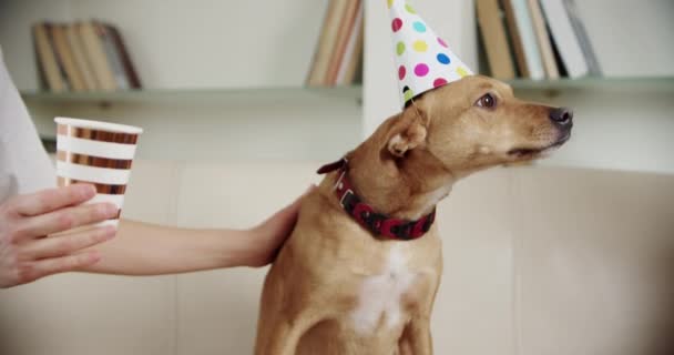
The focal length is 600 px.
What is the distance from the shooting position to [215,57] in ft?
6.47

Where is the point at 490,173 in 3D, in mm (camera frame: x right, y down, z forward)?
(337, -9, 1318)

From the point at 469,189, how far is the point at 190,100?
1.08m

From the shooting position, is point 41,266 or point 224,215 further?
point 224,215

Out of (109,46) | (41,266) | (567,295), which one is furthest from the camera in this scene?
(109,46)

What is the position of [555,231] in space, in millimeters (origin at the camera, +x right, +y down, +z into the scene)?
(460, 113, 1263)

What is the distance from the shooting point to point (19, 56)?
221 cm

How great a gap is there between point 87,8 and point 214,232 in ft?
4.83

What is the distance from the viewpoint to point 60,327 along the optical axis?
1361mm

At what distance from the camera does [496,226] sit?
1289 millimetres

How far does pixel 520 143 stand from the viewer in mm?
827

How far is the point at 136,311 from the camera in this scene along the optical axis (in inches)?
54.1

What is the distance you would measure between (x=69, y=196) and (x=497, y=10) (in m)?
1.21

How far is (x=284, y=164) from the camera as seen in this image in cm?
143

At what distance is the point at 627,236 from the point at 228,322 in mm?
868

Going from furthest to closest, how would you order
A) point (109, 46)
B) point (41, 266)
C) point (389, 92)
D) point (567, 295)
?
point (109, 46), point (389, 92), point (567, 295), point (41, 266)

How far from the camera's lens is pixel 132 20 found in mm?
2061

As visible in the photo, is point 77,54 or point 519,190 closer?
point 519,190

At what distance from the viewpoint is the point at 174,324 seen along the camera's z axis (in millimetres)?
1364

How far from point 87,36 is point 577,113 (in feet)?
4.92

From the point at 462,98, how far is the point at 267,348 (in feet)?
1.51

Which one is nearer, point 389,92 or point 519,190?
point 519,190

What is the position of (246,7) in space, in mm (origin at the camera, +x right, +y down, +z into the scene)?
(-288, -543, 1916)
